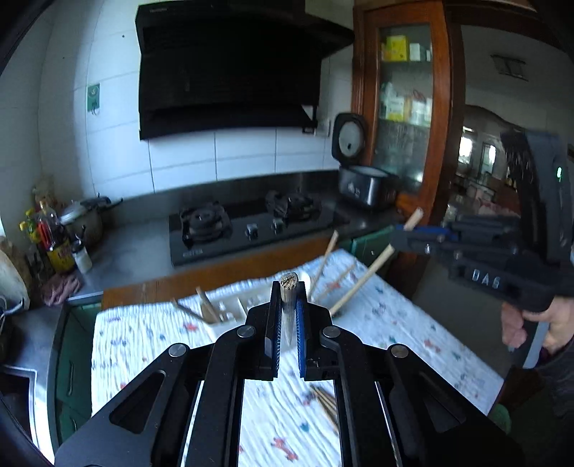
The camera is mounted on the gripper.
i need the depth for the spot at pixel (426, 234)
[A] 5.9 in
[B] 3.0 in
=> A
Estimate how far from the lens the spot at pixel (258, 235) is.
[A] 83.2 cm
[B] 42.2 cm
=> A
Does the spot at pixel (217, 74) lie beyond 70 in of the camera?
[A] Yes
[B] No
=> B
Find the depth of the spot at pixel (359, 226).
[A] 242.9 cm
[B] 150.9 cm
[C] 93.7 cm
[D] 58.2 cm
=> C
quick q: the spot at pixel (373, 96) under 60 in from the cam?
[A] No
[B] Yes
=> B
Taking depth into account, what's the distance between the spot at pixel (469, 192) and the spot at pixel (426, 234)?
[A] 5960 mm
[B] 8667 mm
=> A
